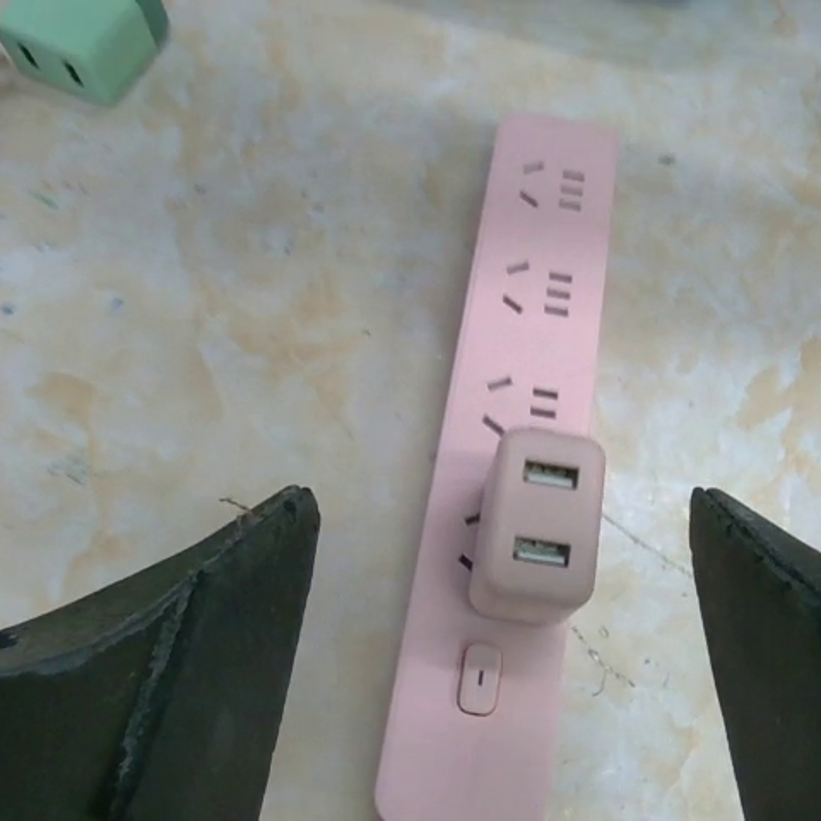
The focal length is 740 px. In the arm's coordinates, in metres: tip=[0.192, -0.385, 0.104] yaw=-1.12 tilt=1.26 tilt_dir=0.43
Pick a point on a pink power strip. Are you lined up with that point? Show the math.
Pink power strip: pixel (466, 765)
Going straight down, the gripper lands at: (496, 525)
Error right in the image: about -0.004 m
Error up in the image: about -0.051 m
Image right, in the arm's axes = (cos(yaw), sin(yaw)) = (cos(-1.12), sin(-1.12)) = (0.436, -0.900)
Image up, in the arm's axes = (-sin(yaw), cos(yaw)) = (0.900, 0.436)
Move = error right * image right + error up * image up = -0.004 * (0.436, -0.900) + (-0.051) * (0.900, 0.436) = (-0.048, -0.019) m
New position = tip + move = (0.192, -0.385) + (-0.048, -0.019) = (0.144, -0.404) m
Distance to move = sqrt((-0.048)^2 + (-0.019)^2) = 0.052 m
Lined up (within 0.02 m)? 0.052 >= 0.02, so no
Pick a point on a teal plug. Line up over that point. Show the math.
Teal plug: pixel (82, 43)
Going straight down, the gripper lands at: (496, 525)
Error right in the image: about -0.143 m
Error up in the image: about 0.176 m
Image right, in the arm's axes = (cos(yaw), sin(yaw)) = (cos(-1.12), sin(-1.12)) = (0.436, -0.900)
Image up, in the arm's axes = (-sin(yaw), cos(yaw)) = (0.900, 0.436)
Move = error right * image right + error up * image up = -0.143 * (0.436, -0.900) + 0.176 * (0.900, 0.436) = (0.096, 0.205) m
New position = tip + move = (0.192, -0.385) + (0.096, 0.205) = (0.288, -0.180) m
Distance to move = sqrt(0.096^2 + 0.205^2) = 0.226 m
Already lined up (within 0.02 m)? 0.226 >= 0.02, so no
